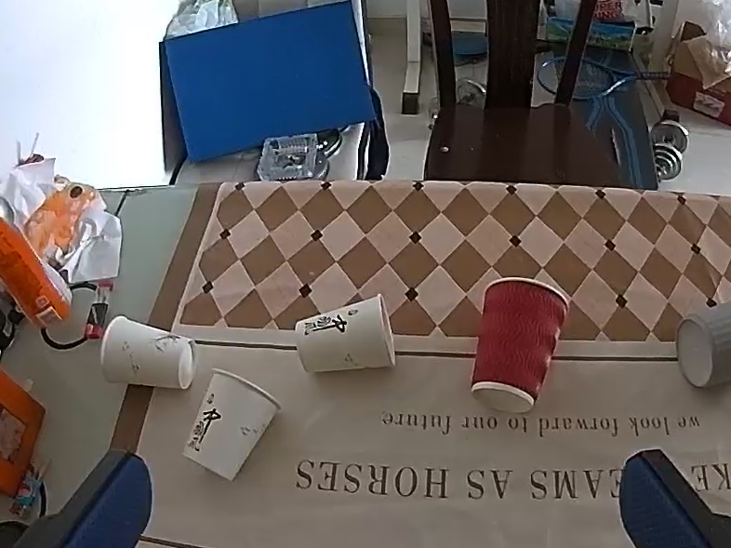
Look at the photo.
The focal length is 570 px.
If the picture were rotated 270 degrees clockwise, would the red paper cup @ 524,313 appear below or above the white paper cup @ 235,413? above
To bring the grey ribbed cup @ 726,342 toward the white paper cup @ 235,413, should the gripper drag it rightward in the image? no
Which side edge of the image does the grey ribbed cup @ 726,342 fail to be nearer to than the red paper cup @ 524,313, left or right? left
